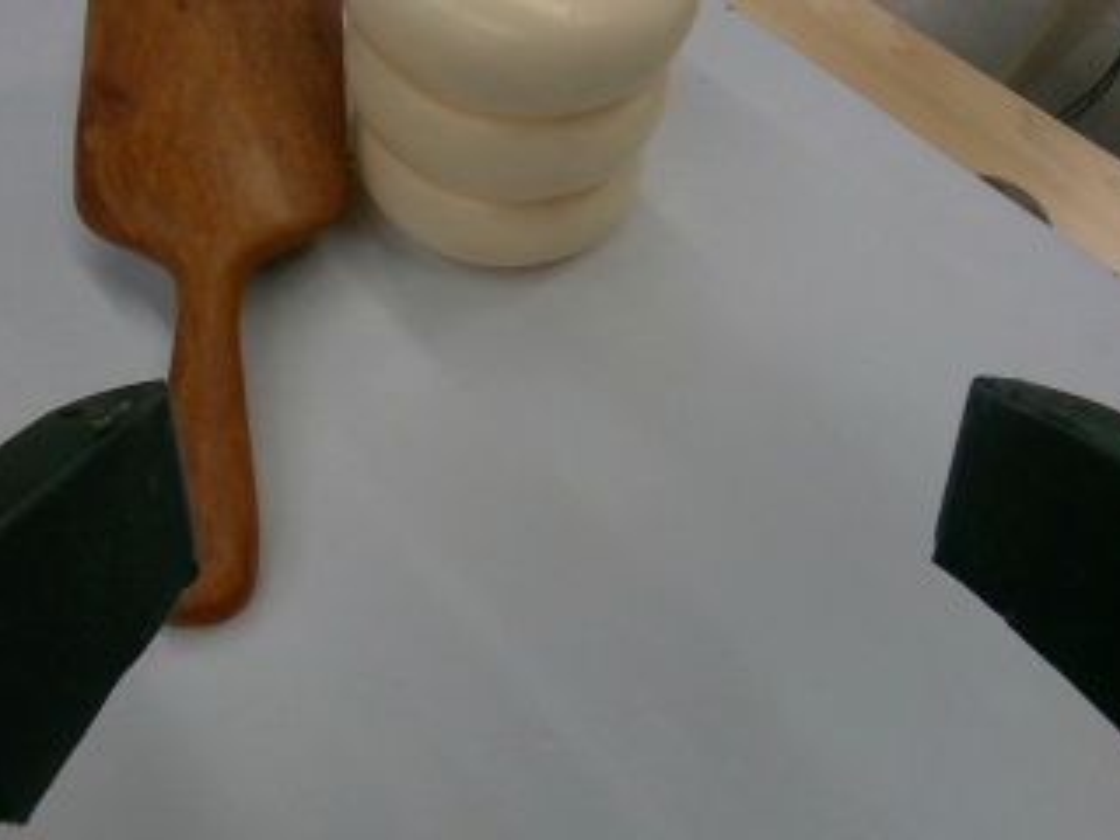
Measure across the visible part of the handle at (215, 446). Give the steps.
True size: about 9.5 cm
Opposite edges: (215, 281), (215, 621)
Apparent size = 621 - 281 = 340 px
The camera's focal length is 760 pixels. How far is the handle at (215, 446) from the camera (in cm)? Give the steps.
Depth = focal length * true size / apparent size = 760 * 9.5 / 340 = 21.2 cm
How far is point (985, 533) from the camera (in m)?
0.083
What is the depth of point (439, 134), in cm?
21.7
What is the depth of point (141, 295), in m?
0.249
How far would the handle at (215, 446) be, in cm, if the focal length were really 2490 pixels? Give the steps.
Depth = focal length * true size / apparent size = 2490 * 9.5 / 340 = 69.6 cm
